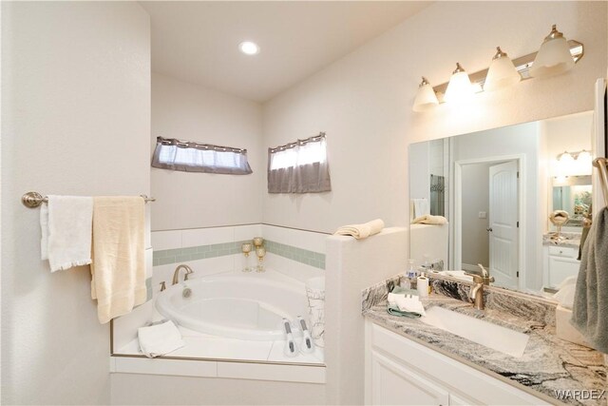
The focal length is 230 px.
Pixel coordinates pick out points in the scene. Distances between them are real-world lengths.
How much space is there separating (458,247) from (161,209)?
263 cm

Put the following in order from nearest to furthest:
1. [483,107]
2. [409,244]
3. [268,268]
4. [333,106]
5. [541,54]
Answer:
1. [541,54]
2. [483,107]
3. [409,244]
4. [333,106]
5. [268,268]

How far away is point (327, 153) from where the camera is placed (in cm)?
227

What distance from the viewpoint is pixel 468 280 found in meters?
1.42

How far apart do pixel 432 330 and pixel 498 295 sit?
1.70 ft

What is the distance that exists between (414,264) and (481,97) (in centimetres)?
112

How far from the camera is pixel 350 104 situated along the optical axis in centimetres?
205

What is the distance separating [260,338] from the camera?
1519mm

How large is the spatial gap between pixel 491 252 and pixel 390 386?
3.10ft

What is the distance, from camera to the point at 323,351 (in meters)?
1.39

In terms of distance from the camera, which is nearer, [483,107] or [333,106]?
[483,107]

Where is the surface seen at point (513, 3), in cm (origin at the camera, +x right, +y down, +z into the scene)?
(110, -105, 122)

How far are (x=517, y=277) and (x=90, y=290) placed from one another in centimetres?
234

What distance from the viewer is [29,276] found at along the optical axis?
1.04 metres

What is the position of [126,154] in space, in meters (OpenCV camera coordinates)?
(-1.11, -0.30, 1.45)

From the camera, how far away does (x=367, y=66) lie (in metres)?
1.91

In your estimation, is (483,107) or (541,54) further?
(483,107)

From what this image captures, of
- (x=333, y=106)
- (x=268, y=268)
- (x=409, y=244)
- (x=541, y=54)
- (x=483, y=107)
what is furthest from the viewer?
(x=268, y=268)

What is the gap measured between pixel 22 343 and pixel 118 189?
81 cm

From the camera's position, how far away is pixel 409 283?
1.60m

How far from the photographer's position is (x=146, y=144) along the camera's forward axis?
1569mm

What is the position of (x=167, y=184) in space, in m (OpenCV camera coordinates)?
(-1.43, -0.19, 2.44)

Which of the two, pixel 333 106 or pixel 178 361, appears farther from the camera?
pixel 333 106
